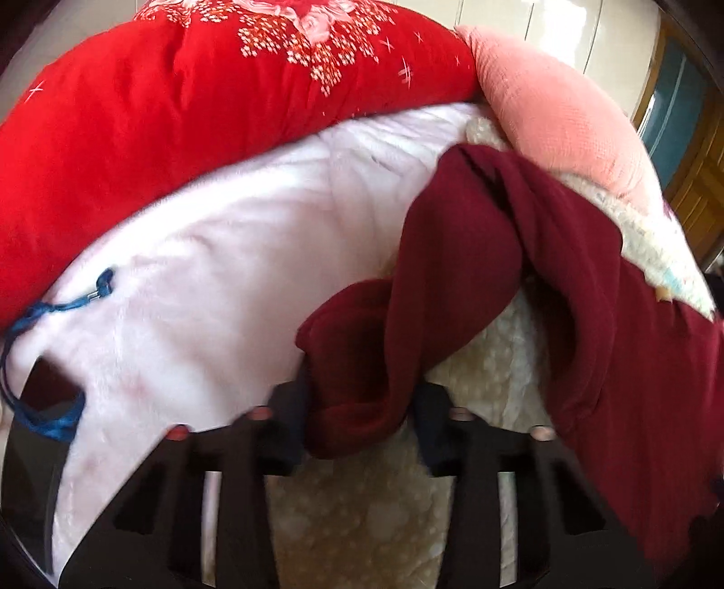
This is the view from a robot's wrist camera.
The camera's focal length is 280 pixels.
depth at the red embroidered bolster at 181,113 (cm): 12
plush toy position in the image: Not in view
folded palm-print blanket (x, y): Not in this picture
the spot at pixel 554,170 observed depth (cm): 26
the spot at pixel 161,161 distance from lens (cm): 13
